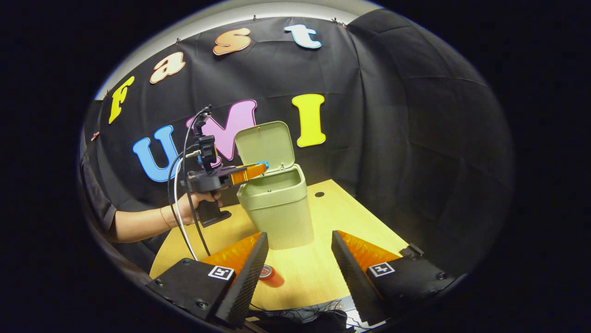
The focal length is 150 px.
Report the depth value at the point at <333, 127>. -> 72.7cm
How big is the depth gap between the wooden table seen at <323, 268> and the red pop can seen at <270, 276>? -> 8.2cm
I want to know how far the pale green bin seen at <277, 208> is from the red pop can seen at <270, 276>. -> 20.8cm
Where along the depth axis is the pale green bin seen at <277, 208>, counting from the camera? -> 39.1cm
